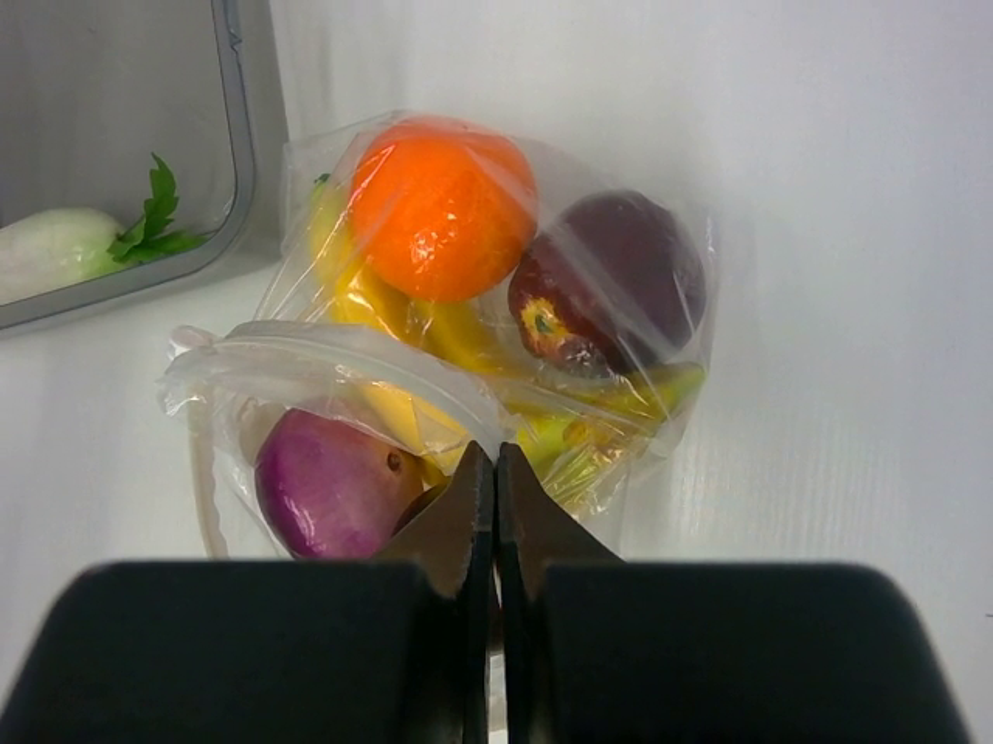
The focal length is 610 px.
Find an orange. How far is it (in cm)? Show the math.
Location: (442, 202)
Opposite edges: (349, 201), (533, 217)
Size in pixels = sqrt((533 - 349)^2 + (217 - 201)^2) = 185 px
Physical size ≈ 7.2 cm
Depth = focal length * physical size / size in pixels = 610 * 7.2 / 185 = 23.7 cm
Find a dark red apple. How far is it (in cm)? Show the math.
Location: (608, 293)
Opposite edges: (558, 219), (652, 363)
Size in pixels = sqrt((652 - 558)^2 + (363 - 219)^2) = 172 px
Physical size ≈ 7.1 cm
Depth = focal length * physical size / size in pixels = 610 * 7.1 / 172 = 25.2 cm
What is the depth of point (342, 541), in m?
0.223
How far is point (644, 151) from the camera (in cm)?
31.1
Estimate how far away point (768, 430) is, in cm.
29.0
